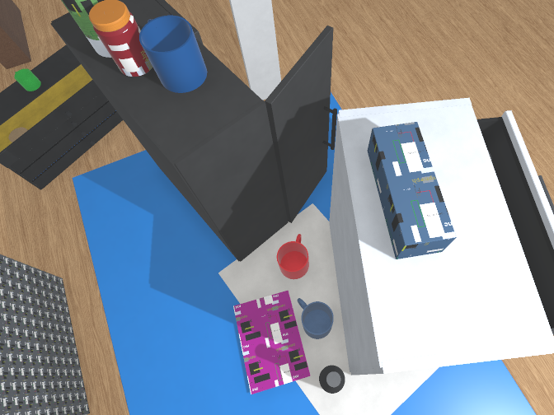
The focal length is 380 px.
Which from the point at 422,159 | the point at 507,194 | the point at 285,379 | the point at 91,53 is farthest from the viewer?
the point at 285,379

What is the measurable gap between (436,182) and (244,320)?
712mm

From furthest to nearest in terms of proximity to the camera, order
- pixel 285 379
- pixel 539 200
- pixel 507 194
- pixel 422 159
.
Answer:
pixel 285 379 > pixel 507 194 > pixel 539 200 > pixel 422 159

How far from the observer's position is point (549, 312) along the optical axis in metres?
0.590

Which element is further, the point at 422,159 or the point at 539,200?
the point at 539,200

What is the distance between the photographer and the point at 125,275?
1.170 m

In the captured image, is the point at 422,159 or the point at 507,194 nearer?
the point at 422,159

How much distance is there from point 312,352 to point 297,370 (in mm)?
64

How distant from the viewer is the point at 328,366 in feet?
2.854

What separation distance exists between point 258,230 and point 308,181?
209 millimetres

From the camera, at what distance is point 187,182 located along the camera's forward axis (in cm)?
68.9

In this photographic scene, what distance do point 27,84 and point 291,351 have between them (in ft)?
6.461

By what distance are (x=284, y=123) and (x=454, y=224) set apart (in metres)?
0.378

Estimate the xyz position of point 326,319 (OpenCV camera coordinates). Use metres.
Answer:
(0.141, 0.316, 1.049)

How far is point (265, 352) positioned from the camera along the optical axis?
1023 millimetres

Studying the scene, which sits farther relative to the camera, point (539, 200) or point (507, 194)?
point (507, 194)

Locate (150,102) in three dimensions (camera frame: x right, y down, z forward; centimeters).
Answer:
(-22.2, -18.6, 69.3)

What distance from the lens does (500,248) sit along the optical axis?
552 mm

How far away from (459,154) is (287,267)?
2.077 feet

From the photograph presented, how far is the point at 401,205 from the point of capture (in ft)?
1.726

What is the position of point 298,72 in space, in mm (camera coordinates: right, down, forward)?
(40, -251, 696)

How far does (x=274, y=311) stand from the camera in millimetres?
1064

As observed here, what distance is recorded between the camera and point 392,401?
3.121 feet
